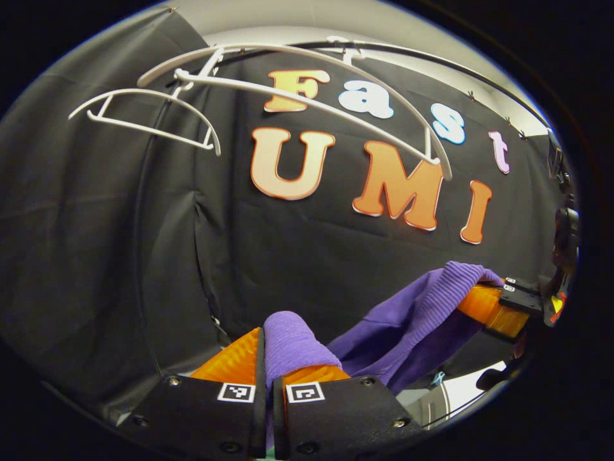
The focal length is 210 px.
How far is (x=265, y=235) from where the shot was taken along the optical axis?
0.80 metres

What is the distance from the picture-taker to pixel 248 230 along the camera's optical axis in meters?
0.81

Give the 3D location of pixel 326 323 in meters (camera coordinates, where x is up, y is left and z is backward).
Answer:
(-0.432, -0.095, -0.770)

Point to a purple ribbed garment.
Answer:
(407, 319)

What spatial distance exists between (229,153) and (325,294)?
77.8 centimetres

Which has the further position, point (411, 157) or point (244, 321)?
point (244, 321)

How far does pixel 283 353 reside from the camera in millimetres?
90

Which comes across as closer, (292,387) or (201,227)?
(292,387)

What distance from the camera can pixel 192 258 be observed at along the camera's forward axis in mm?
789

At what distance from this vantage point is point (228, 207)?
82.5 centimetres

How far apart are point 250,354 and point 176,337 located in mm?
849

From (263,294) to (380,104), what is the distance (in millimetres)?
1032

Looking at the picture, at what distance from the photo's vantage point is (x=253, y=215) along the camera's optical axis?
80.0 centimetres

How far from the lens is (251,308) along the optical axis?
0.84 metres

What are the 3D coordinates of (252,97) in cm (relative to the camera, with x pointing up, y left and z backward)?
(70.6, 21.6, -74.0)

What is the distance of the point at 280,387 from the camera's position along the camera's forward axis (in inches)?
2.42

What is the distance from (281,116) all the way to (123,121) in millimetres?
611

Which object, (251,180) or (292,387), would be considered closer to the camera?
(292,387)
